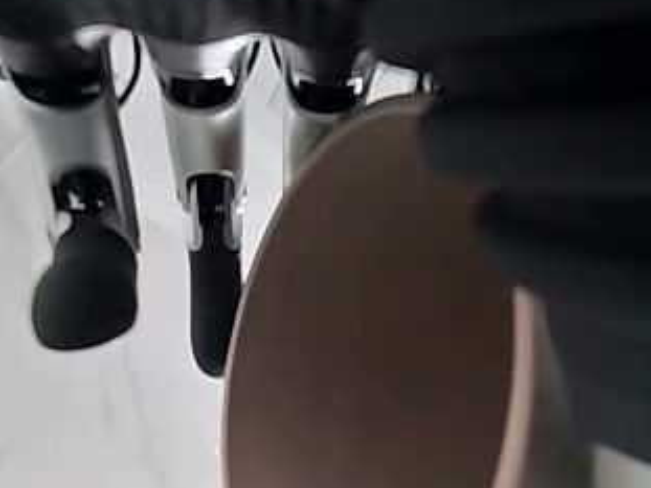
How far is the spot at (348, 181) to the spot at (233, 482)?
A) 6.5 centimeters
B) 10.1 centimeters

A

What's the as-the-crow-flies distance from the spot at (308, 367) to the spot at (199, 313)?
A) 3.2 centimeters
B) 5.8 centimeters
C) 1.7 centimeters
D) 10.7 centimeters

A

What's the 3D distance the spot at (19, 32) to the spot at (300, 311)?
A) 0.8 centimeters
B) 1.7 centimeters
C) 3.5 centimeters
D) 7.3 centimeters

D

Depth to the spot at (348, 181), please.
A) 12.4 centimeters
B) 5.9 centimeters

A

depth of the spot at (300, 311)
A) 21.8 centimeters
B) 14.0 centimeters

B

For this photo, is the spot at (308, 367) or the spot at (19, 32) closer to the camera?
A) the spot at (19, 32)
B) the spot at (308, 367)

A

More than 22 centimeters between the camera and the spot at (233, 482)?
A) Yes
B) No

B

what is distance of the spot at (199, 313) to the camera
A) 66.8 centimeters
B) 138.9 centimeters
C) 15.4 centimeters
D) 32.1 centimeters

C

